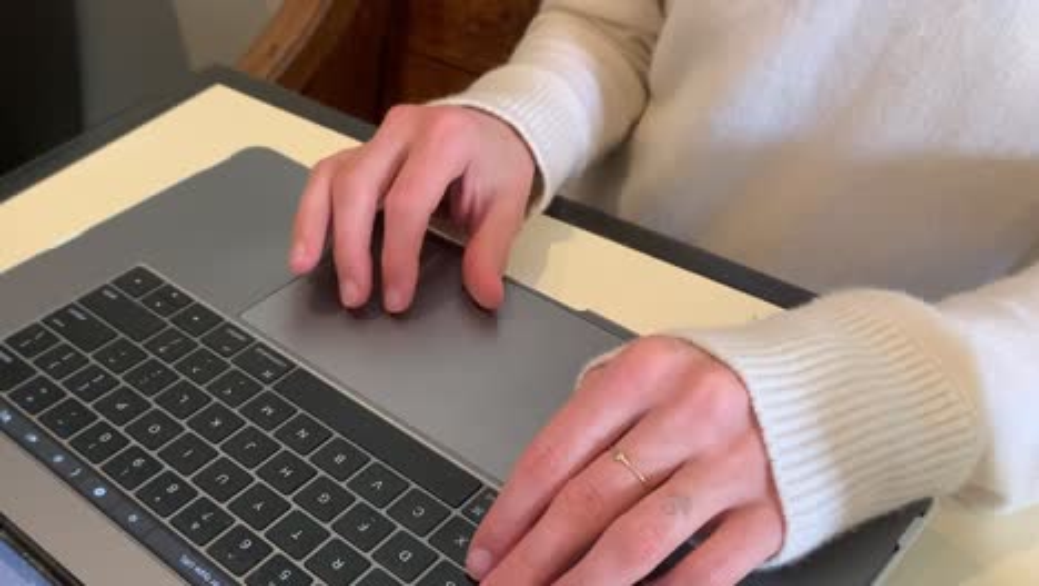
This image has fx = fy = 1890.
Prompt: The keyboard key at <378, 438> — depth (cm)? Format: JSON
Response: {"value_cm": 71.7}

